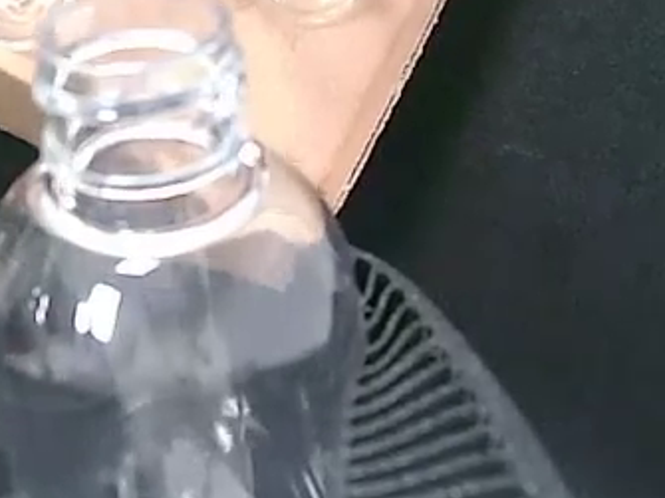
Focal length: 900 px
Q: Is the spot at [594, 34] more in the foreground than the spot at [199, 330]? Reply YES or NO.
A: NO.
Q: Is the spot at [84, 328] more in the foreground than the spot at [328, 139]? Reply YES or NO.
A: YES.
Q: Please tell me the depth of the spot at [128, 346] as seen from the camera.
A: Around 0.101 m.
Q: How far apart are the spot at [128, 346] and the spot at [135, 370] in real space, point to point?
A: Around 0.003 m.
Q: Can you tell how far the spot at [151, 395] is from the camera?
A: Around 0.103 m.
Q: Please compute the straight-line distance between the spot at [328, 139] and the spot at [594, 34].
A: Around 0.096 m.
